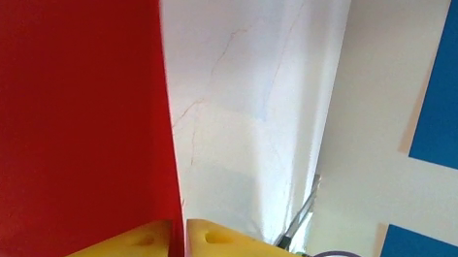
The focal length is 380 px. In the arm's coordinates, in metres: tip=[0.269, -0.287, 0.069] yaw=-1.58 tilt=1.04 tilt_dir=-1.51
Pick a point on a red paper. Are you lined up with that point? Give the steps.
Red paper: at (14, 82)
Where the gripper would land if it went straight down: (43, 181)
Gap right in the image: about -0.003 m
Gap up in the image: about 0.034 m
Image right, in the arm's axes = (cos(yaw), sin(yaw)) = (cos(-1.58), sin(-1.58)) = (-0.009, -1.000)
Image up, in the arm's axes = (-sin(yaw), cos(yaw)) = (1.000, -0.009)
Move = gap right * image right + gap up * image up = -0.003 * (-0.009, -1.000) + 0.034 * (1.000, -0.009) = (0.034, 0.003) m
Target = tip + move = (0.269, -0.287) + (0.034, 0.003) = (0.303, -0.284) m
Length of the move = sqrt(0.034^2 + 0.003^2) = 0.034 m
Lined up (within 0.02 m)? 0.034 >= 0.02, so no
